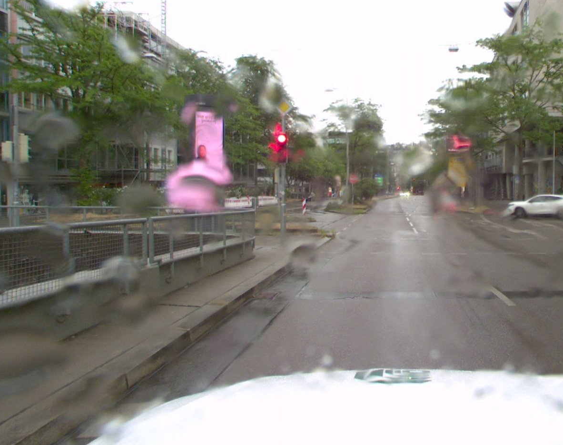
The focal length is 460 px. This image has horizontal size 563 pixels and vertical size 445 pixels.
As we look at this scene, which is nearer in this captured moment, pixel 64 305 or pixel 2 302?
pixel 2 302

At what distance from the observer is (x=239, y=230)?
990 centimetres

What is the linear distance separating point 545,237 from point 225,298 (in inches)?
508

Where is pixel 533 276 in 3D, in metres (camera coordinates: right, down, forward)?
(4.67, 1.02, 7.83)

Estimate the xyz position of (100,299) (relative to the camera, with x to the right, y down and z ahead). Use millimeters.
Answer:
(-1897, 825, 5765)

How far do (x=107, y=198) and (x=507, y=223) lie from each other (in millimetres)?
26639

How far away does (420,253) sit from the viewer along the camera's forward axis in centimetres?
1157

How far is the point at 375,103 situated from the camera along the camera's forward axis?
46.2 m

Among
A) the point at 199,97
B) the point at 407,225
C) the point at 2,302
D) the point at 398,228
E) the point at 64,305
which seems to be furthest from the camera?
the point at 407,225

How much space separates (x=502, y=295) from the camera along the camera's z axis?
21.1 ft

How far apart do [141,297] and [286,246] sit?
21.2 ft

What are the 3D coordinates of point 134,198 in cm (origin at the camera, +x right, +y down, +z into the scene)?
(-984, -178, 3591)

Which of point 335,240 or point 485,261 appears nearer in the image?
point 485,261

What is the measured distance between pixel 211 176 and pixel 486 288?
12.6m

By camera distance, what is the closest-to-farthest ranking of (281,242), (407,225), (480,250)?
(480,250) → (281,242) → (407,225)

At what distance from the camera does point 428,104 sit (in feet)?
140

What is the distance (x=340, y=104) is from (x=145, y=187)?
19.8 metres

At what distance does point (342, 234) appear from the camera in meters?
17.5

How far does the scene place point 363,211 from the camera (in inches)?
1479

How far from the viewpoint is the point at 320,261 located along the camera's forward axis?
1099cm

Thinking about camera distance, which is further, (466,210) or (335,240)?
(466,210)

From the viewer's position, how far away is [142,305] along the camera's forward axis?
21.4 feet

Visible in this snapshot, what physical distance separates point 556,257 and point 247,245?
731 centimetres
